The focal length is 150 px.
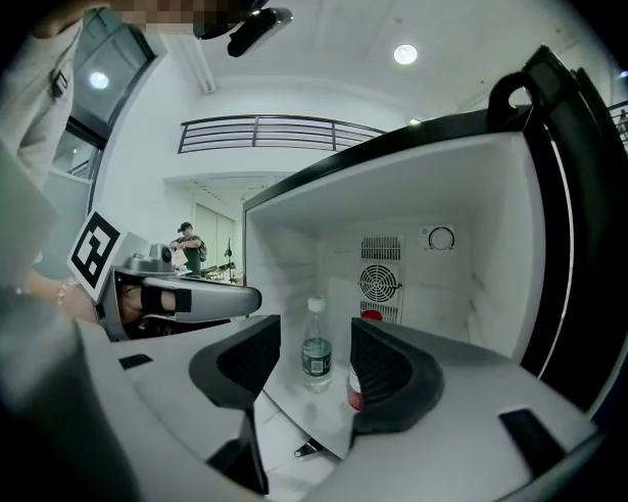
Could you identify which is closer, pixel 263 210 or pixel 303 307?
pixel 263 210

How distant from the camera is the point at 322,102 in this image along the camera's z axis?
2.582m

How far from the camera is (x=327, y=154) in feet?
7.933

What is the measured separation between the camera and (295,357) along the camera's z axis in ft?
1.190

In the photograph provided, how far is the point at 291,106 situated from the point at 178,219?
338.2 centimetres

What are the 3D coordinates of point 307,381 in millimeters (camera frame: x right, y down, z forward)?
(-13, 286, 285)

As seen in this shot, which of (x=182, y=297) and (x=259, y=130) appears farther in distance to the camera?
(x=259, y=130)

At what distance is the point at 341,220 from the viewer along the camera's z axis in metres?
0.335

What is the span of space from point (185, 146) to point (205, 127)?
1.837 ft

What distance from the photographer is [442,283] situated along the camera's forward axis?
0.223 metres

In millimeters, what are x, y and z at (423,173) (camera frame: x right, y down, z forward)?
(91, -63, 105)

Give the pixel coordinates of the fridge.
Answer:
(476, 243)

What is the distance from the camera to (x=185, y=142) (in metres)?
2.126

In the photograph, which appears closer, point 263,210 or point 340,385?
point 263,210

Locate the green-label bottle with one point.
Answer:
(315,356)

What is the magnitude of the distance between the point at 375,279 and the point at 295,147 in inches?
113.24

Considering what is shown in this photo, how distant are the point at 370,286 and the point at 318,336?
0.480 ft

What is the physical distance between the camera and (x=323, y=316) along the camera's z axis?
430 millimetres

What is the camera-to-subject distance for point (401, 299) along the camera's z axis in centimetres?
27.5
